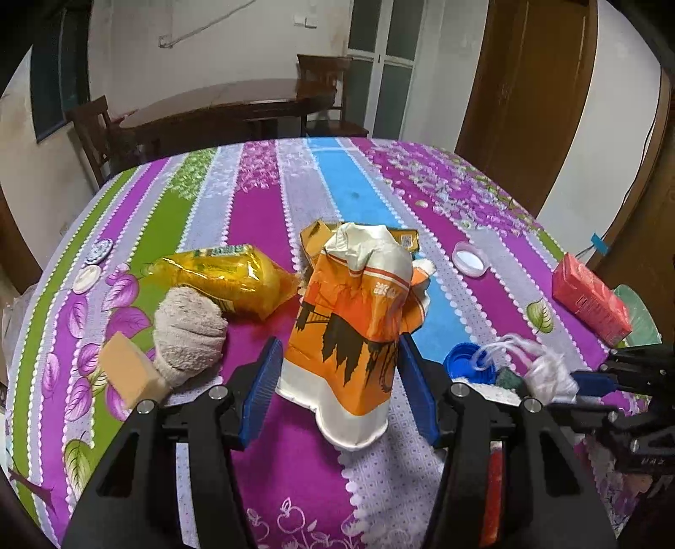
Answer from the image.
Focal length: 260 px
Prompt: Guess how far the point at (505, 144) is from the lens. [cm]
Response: 145.5 cm or so.

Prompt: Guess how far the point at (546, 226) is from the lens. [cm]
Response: 113.9 cm.

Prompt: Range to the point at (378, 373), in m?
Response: Somewhere near 0.093 m.

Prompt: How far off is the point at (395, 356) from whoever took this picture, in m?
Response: Roughly 0.102 m from the viewpoint.

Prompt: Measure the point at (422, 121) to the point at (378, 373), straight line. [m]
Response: I get 2.589 m.

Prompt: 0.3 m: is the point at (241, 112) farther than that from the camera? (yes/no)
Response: Yes.

